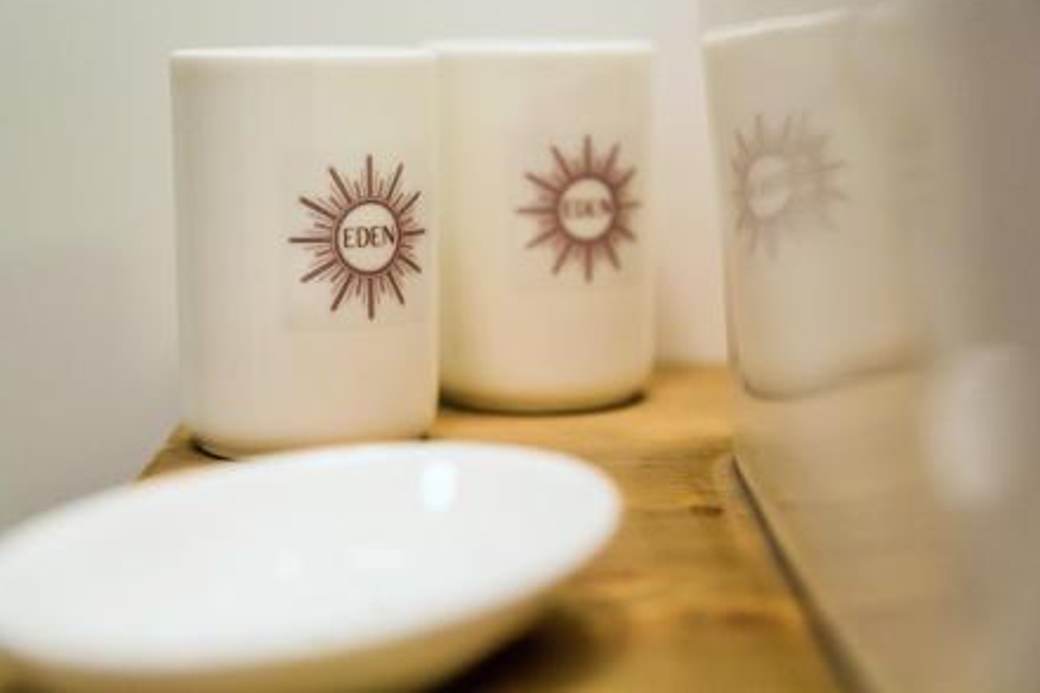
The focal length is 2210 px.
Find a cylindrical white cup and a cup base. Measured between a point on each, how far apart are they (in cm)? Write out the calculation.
Cylindrical white cup: pixel (305, 246), depth ≈ 55.2 cm
Cup base: pixel (288, 444), depth ≈ 55.6 cm
Offset across the image ≈ 5.0 cm
Depth offset = 55.6 − 55.2 = 0.4 cm
Total distance = √(offset across the image² + depth offset²) = √(5.0² + 0.4²) = 5.0 cm
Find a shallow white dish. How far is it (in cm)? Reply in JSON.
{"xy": [291, 571], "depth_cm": 46.7}
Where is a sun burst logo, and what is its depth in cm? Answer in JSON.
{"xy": [361, 239], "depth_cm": 55.8}
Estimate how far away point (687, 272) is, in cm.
68.9
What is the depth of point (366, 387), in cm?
56.1
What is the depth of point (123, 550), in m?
0.454
